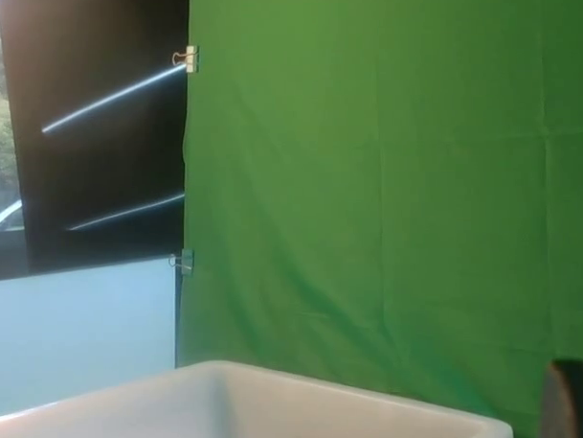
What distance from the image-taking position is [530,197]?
2.481ft

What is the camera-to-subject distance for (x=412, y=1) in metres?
0.83

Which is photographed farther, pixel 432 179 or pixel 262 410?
pixel 262 410

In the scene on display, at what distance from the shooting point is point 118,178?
1.16 m

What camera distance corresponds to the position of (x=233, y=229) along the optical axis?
102.4cm

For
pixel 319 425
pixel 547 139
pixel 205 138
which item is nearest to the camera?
pixel 547 139

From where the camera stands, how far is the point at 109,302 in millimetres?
1218

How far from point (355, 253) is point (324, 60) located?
207mm

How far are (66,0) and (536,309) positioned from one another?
0.73 meters

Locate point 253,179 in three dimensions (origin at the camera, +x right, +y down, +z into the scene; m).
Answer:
(-0.044, -0.045, 0.998)

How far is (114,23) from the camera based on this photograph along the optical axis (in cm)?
114.5

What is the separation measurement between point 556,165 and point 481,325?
0.17 m

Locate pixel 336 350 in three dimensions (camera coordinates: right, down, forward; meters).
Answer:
(0.048, 0.139, 0.923)

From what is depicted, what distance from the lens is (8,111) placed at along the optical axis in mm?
1138

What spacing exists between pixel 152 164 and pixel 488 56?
20.22 inches

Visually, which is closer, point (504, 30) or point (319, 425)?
point (504, 30)

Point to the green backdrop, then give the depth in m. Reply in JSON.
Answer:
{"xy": [568, 75], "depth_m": 0.725}

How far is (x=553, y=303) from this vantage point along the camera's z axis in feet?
2.46
